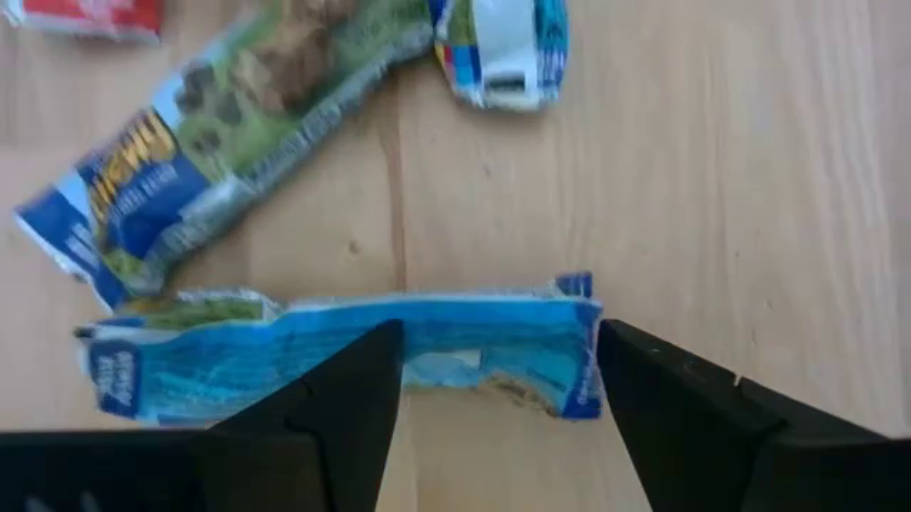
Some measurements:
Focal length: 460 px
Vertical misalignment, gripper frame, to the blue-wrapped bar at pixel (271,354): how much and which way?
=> 5 millimetres down
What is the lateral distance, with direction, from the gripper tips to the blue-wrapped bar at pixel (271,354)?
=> 55 millimetres to the left
